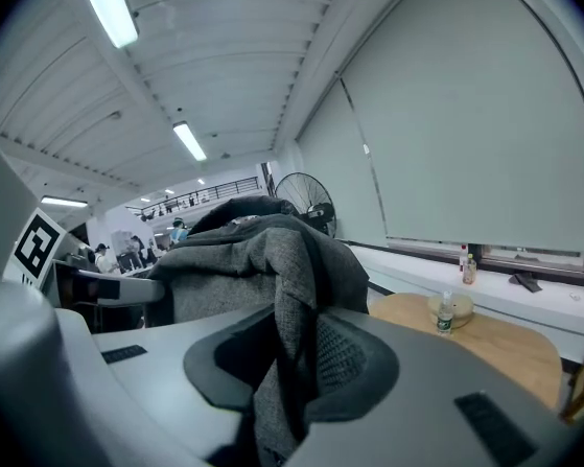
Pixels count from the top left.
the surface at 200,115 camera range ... 218 centimetres
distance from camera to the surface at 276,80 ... 191 centimetres
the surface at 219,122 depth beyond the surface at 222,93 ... 73 centimetres
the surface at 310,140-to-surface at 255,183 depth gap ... 196 centimetres
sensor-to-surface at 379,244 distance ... 194 centimetres
